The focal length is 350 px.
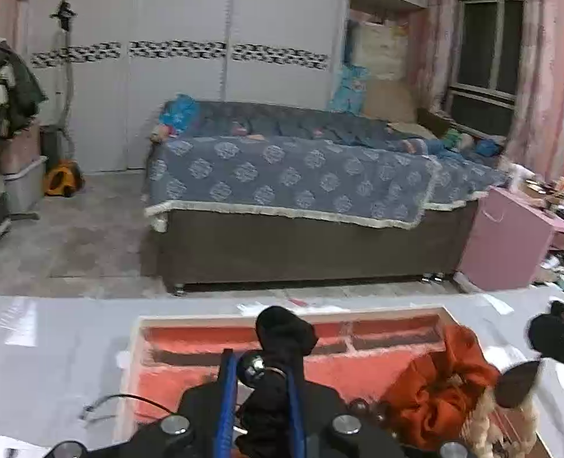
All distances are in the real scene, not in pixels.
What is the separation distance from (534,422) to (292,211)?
52.61 inches

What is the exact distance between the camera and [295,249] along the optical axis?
5.237ft

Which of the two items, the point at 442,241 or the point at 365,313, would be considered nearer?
the point at 365,313

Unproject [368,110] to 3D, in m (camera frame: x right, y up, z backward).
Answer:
(0.883, 1.217, -3.394)

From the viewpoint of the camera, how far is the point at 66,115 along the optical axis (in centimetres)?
260.1

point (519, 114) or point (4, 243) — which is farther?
point (519, 114)

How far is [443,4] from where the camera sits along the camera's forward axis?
260.4 centimetres

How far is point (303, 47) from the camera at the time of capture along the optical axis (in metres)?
3.06

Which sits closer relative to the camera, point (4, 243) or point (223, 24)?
point (4, 243)

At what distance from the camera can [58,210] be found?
2263 mm

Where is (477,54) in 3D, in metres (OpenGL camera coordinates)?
(1.868, 1.700, -2.699)

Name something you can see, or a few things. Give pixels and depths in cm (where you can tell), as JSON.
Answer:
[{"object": "thin dark wire", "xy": [128, 396]}, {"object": "orange scrunchie", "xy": [435, 400], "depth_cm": 22.6}, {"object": "cream scrunchie", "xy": [496, 440], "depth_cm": 19.5}, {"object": "black beaded hair tie", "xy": [272, 429]}, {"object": "red-lined tray", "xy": [134, 348], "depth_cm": 26.9}]

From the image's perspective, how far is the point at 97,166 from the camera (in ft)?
9.90

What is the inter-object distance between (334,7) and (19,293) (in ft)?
11.22

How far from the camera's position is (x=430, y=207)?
1.67 m

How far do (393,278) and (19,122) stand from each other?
8.162 ft

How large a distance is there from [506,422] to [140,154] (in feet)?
11.05

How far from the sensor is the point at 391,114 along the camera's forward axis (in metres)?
3.42
